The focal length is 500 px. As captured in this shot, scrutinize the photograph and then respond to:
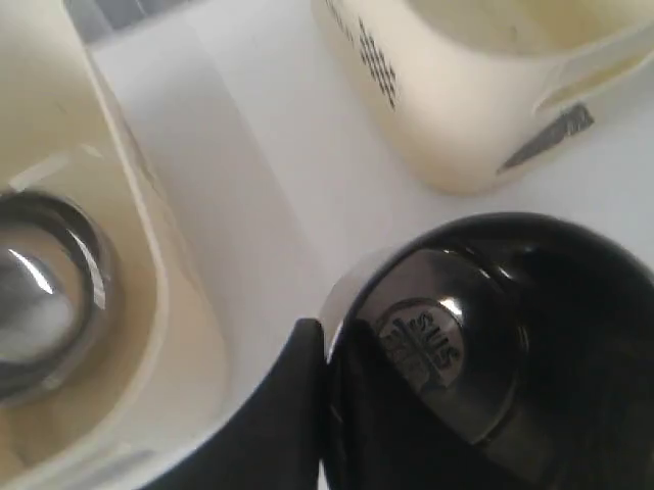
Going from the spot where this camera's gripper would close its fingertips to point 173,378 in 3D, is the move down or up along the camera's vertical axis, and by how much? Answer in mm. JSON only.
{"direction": "down", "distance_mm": 34}

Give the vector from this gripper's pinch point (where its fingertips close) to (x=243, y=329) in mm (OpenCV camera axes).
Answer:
(-56, 40, 216)

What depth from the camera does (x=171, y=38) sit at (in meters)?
0.44

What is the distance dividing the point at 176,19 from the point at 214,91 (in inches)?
3.50

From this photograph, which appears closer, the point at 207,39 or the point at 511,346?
the point at 511,346

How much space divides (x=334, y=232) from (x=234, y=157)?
0.331 feet

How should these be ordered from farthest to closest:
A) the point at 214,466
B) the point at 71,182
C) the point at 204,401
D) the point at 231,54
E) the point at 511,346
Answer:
the point at 231,54, the point at 71,182, the point at 204,401, the point at 511,346, the point at 214,466

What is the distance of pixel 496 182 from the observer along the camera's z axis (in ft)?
1.12

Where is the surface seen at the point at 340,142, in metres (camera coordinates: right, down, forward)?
(0.012, -0.062, 0.390)

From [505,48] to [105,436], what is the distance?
0.40 meters

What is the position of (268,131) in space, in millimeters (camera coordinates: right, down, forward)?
(-45, -72, 398)

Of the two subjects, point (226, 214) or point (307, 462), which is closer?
point (307, 462)

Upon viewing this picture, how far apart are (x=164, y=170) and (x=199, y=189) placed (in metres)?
0.03

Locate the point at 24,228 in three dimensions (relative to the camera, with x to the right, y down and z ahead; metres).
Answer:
(-0.179, 0.003, 0.302)

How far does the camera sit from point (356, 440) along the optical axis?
0.07 metres

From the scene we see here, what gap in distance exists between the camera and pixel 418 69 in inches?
10.11

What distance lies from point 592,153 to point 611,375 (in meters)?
0.28

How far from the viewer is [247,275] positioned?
1.153 ft

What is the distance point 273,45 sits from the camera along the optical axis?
1.418 feet

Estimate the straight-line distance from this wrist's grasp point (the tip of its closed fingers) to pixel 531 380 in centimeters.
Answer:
6.9

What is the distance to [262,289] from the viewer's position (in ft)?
1.14

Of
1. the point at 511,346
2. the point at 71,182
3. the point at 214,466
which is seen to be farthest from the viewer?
the point at 71,182

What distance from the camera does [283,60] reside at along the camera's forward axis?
42.5cm

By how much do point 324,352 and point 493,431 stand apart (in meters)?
0.08

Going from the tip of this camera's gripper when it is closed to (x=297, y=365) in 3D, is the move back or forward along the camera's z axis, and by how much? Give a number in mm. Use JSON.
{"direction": "back", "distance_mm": 27}

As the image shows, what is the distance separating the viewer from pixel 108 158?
1.222ft

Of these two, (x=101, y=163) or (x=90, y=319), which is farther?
(x=101, y=163)
